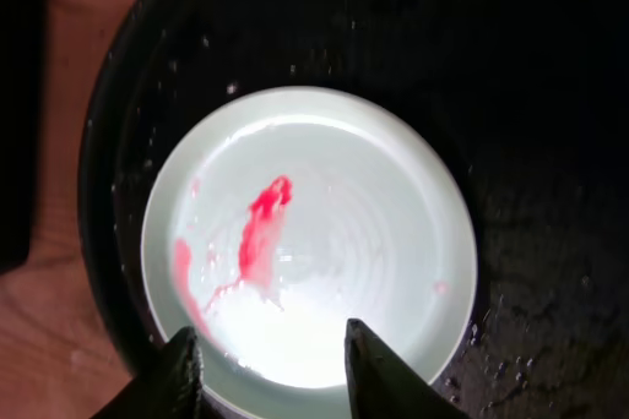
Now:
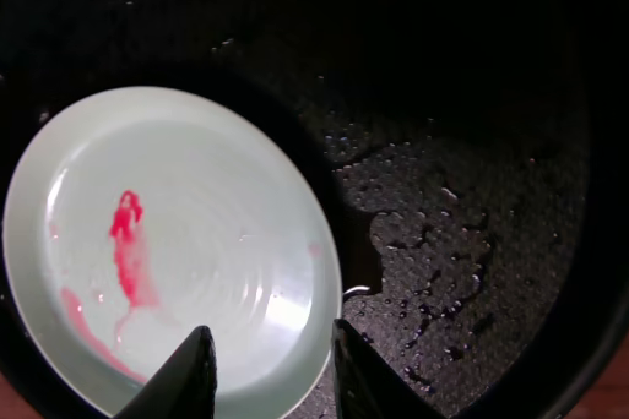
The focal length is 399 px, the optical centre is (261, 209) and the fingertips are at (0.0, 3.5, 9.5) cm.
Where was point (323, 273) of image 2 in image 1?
[443, 312]
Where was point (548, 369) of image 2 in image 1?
out of view
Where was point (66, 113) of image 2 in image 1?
[265, 94]
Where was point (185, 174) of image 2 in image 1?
[346, 182]
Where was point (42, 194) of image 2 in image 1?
[202, 153]
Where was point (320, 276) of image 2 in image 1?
[439, 314]
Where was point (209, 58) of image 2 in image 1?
[409, 95]
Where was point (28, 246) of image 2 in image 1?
[170, 194]
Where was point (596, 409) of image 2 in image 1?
out of view
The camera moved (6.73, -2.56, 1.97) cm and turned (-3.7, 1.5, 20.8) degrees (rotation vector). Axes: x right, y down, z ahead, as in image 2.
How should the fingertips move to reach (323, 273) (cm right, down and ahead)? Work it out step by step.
In image 1: (443, 312)
Lens distortion: small
Corrected for the turn = (443, 312) rotated by (3.7, -1.5, -20.8) degrees = (449, 217)
Shift in x = 449 − 323 = 126 px
Pixels from centre = 449 − 261 = 188 px
Depth = (focal length × move right − pixels from centre × move ahead) / shift = (399 × 6.73 − 188 × 1.97) / 126 = (2685.27 − 370.36) / 126 = 2314.91 / 126 = 18.4 cm
Right of the camera = (x − centre x) × depth / focal length = (323 − 261) × 18.4 / 399 = 2.9 cm
Down from the camera = (y − centre y) × depth / focal length = (273 − 209) × 18.4 / 399 = 3.0 cm
From the fingertips = (right, down, depth) − fingertips = (2.9, 3.0, 18.4) − (0.0, 3.5, 9.5) = (2.9, -0.5, 8.9) cm
Between the fingers? no
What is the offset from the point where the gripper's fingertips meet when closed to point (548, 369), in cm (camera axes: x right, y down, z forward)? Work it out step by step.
In image 1: out of view, so can't triangulate
Depth ≈ 16.4 cm
Right of the camera ≈ 12.0 cm
Down from the camera ≈ 6.7 cm
From the fingertips = (right, down, depth) − fingertips = (12.0, 6.7, 16.4) − (0.0, 3.5, 9.5) = (12.0, 3.2, 6.9) cm
Between the fingers? no
